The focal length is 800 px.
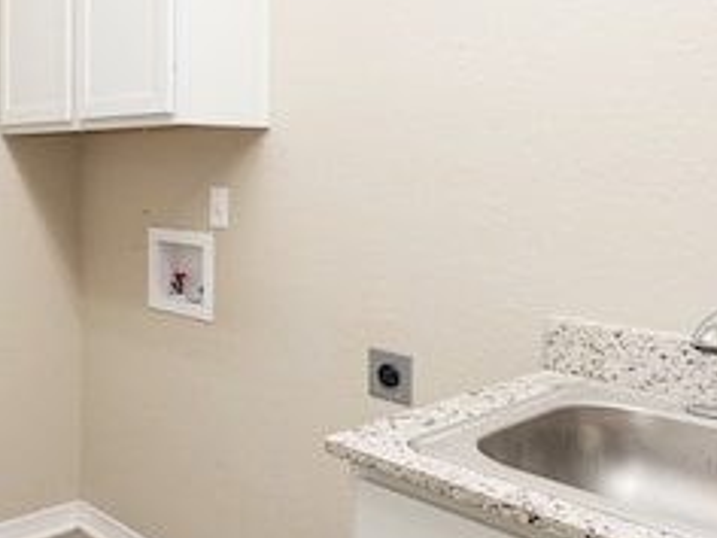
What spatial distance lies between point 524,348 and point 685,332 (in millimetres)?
301

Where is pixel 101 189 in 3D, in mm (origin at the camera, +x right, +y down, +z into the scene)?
(-878, -263, 2627)

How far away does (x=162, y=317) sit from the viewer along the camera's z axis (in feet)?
8.18

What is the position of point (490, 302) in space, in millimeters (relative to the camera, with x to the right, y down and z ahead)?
(250, 58, 1842)

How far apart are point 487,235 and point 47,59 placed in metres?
1.36

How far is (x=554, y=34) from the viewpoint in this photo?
1.69 metres

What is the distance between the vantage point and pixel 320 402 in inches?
84.5

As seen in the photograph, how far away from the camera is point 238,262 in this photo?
7.42 feet

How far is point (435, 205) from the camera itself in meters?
1.89

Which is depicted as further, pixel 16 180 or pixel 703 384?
pixel 16 180

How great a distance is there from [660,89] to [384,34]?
1.96 feet

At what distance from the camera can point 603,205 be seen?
168 centimetres

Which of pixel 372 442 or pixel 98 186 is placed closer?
pixel 372 442

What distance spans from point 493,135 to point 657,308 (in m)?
0.44

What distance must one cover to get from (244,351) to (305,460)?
0.32 meters

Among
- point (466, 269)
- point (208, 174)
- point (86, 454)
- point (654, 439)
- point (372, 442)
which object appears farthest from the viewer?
point (86, 454)

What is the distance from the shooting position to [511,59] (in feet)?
5.72

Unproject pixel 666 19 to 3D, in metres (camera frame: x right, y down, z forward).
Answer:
(0.52, -0.45, 1.57)

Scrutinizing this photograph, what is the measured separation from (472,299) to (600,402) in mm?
368

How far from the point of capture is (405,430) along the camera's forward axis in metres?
1.35

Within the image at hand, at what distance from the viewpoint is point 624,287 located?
168 cm

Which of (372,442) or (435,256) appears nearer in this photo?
(372,442)

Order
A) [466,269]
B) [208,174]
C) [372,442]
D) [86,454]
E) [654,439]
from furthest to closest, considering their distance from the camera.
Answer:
1. [86,454]
2. [208,174]
3. [466,269]
4. [654,439]
5. [372,442]
